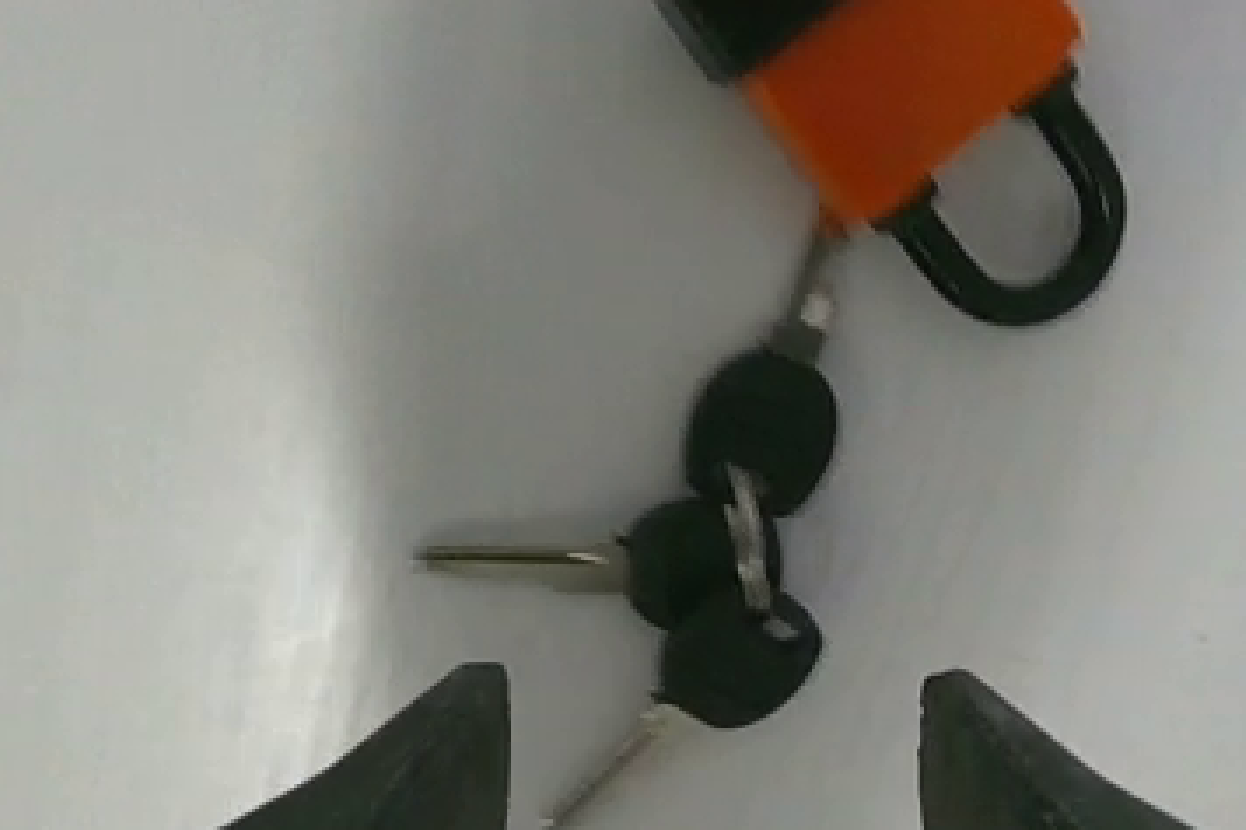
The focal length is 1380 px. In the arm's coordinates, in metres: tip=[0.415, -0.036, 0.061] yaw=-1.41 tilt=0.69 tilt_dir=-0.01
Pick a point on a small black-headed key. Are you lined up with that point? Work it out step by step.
Small black-headed key: at (733, 660)
Spot straight below the gripper: (666, 591)
Error right in the image ≈ 0.009 m
Error up in the image ≈ -0.011 m
Image right, in the arm's axes = (cos(yaw), sin(yaw)) = (cos(-1.41), sin(-1.41)) = (0.160, -0.987)
Image up, in the arm's axes = (-sin(yaw), cos(yaw)) = (0.987, 0.160)
Move = error right × image right + error up × image up = 0.009 × (0.160, -0.987) + (-0.011) × (0.987, 0.160) = (-0.009, -0.011) m
Target = tip + move = (0.415, -0.036) + (-0.009, -0.011) = (0.406, -0.047) m
Distance to move = √((-0.009)² + (-0.011)²) = 0.014 m
Lined up (within 0.02 m)? 0.014 < 0.02, so yes
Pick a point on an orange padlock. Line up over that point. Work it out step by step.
Orange padlock: at (883, 8)
Spot straight below the gripper: (666, 591)
Error right in the image ≈ 0.028 m
Error up in the image ≈ 0.079 m
Image right, in the arm's axes = (cos(yaw), sin(yaw)) = (cos(-1.41), sin(-1.41)) = (0.160, -0.987)
Image up, in the arm's axes = (-sin(yaw), cos(yaw)) = (0.987, 0.160)
Move = error right × image right + error up × image up = 0.028 × (0.160, -0.987) + 0.079 × (0.987, 0.160) = (0.082, -0.015) m
Target = tip + move = (0.415, -0.036) + (0.082, -0.015) = (0.497, -0.051) m
Distance to move = √(0.082² + (-0.015)²) = 0.083 m
Lined up before the move (within 0.02 m)? 0.083 ≥ 0.02, so no
